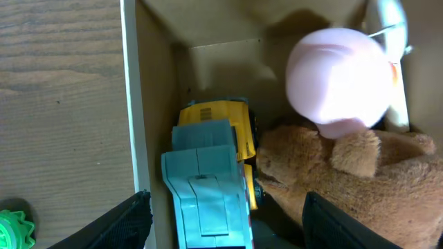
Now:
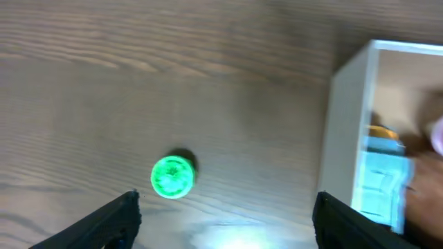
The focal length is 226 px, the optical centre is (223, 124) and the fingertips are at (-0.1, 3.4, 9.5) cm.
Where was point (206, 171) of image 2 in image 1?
[47, 218]
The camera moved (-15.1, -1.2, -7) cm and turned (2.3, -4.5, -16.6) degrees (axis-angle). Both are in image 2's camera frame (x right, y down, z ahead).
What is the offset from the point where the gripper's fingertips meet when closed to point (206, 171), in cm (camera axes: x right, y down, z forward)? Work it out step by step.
Same point in image 1: (47, 218)
Lens distortion: small
Corrected for the turn = (47, 218) rotated by (-2.3, 4.5, 16.6) degrees = (52, 173)
Parallax in x = 52 - 206 = -154 px
Pixels from centre = 52 - 223 = -171 px
Depth = (focal length * move right - pixels from centre * move ahead) / parallax = (226 * (-15.1) - (-171) * (-7)) / (-154) = (-3412.6 - 1197) / (-154) = -4609.6 / (-154) = 29.9 cm
Right of the camera = (x - centre x) * depth / focal length = (206 - 223) * 29.9 / 226 = -2.2 cm
Down from the camera = (y - centre y) * depth / focal length = (171 - 124) * 29.9 / 226 = 6.2 cm
Offset = (right, down, depth) - fingertips = (-2.2, 6.2, 29.9) - (-0.1, 3.4, 9.5) = (-2.1, 2.8, 20.4) cm
Is that point where the fingertips would close? no
